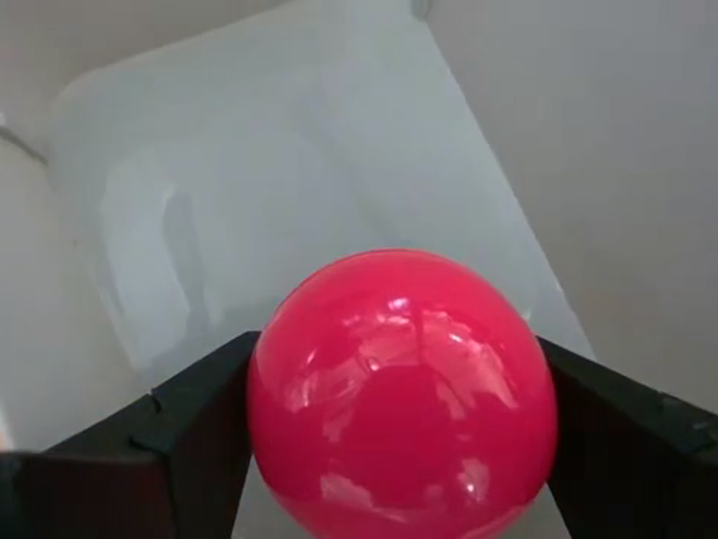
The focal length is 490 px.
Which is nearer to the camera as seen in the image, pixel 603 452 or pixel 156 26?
pixel 603 452

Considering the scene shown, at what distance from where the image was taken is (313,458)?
0.07m

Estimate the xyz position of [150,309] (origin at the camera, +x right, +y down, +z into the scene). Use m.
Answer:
(-0.056, 0.011, 0.129)

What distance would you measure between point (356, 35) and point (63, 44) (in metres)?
0.08

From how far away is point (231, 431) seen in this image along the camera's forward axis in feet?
0.27

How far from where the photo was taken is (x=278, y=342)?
7.9cm

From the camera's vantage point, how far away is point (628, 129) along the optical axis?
0.349 feet

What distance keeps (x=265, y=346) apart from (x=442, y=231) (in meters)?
0.08

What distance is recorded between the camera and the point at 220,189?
0.14 meters

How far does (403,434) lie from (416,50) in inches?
4.76

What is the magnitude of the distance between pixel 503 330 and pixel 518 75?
0.08m

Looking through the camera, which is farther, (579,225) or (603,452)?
(579,225)

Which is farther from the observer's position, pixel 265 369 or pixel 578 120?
pixel 578 120

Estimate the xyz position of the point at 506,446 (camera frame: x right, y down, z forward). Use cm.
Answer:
(2.2, 2.7, 7.4)

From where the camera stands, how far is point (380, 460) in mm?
73

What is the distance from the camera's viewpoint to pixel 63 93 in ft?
0.44

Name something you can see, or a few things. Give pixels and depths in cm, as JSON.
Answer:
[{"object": "red round produce", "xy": [401, 393], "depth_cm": 7.4}]

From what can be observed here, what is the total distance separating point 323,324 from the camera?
0.253ft
